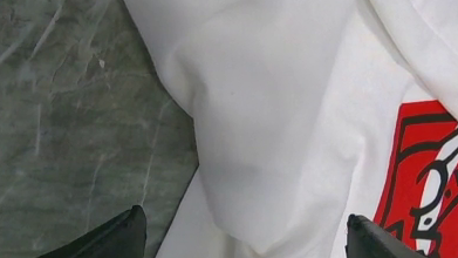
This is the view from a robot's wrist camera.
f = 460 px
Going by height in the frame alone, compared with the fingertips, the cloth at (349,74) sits higher.
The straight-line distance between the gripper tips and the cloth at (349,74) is 5 inches.
